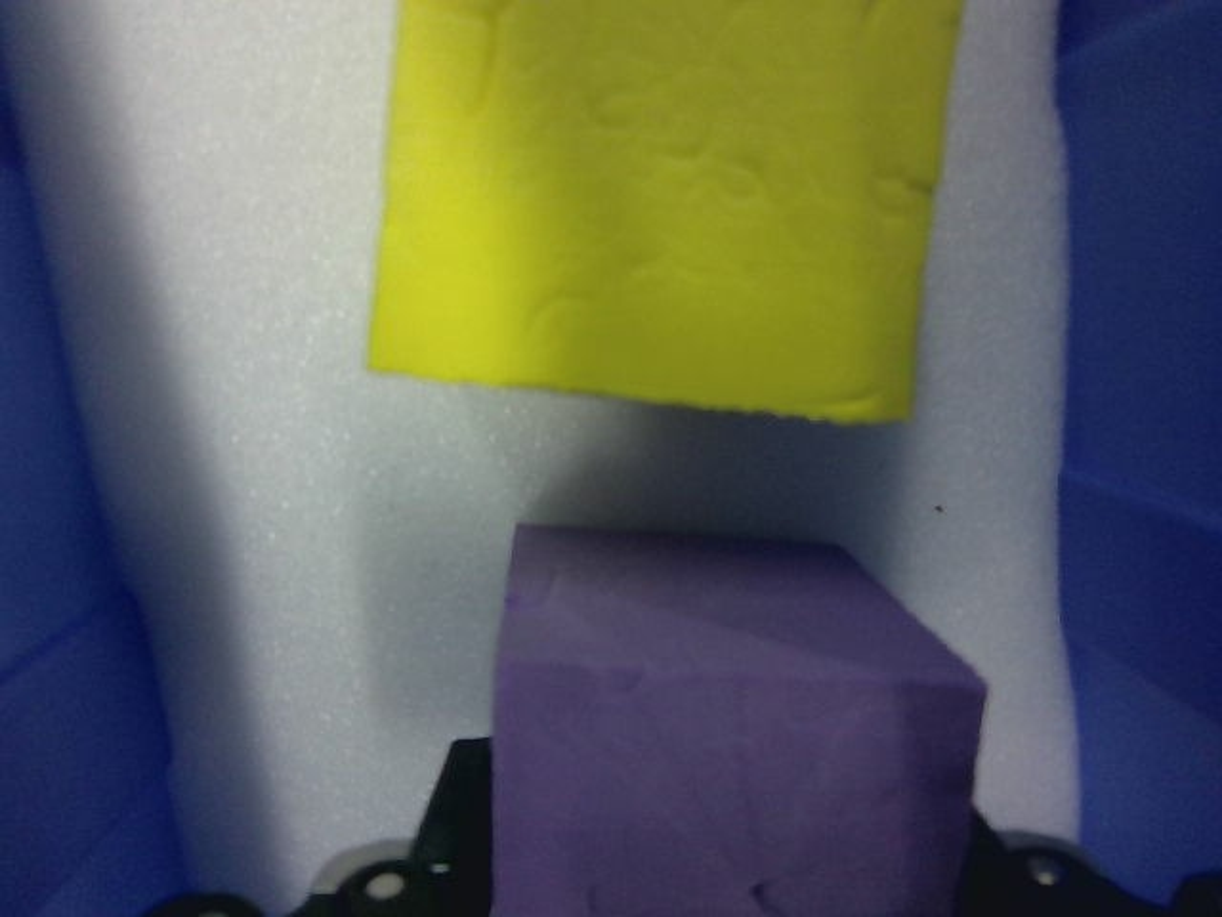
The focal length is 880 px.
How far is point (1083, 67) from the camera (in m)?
0.144
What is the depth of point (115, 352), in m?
0.150
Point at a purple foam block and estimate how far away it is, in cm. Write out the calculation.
Pixel: (736, 734)
Opposite edges: (494, 720), (976, 753)
Apparent size = sqrt((976 - 494)**2 + (753 - 720)**2) = 483 px
Real size ~ 5.8 cm
Distance = focal length * real size / apparent size = 880 * 5.8 / 483 = 10.6 cm
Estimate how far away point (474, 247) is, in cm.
9.1
